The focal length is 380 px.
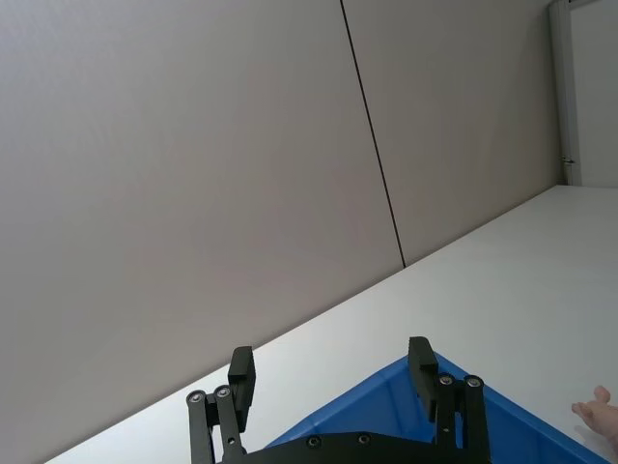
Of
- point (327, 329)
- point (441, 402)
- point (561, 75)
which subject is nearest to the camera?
point (441, 402)

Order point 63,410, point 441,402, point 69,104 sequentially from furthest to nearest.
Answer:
point 63,410 → point 69,104 → point 441,402

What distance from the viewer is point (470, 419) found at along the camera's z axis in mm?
132

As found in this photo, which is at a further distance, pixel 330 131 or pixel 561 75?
pixel 561 75

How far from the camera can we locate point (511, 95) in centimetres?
69.1

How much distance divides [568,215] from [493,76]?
0.918ft

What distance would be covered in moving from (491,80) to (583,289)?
38.6 cm

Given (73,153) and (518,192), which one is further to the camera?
(518,192)

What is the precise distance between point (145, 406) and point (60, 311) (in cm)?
16.4

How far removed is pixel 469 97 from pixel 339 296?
40.8cm

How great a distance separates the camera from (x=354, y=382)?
0.44 metres

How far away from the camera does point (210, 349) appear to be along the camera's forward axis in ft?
1.69

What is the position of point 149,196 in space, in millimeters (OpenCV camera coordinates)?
(-194, -35, 455)

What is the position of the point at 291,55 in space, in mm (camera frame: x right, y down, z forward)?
(-26, -231, 514)

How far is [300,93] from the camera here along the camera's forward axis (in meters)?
0.53

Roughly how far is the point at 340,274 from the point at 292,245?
9.9 cm

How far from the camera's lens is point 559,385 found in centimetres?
35.6

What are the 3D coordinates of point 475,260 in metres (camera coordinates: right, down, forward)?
(0.269, 0.056, 0.618)

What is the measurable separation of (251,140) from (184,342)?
0.918ft

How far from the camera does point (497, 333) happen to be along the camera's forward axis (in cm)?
44.8

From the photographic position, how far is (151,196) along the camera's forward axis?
1.495ft

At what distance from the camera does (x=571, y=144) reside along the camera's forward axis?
2.403 feet

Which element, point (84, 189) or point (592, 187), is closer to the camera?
point (84, 189)
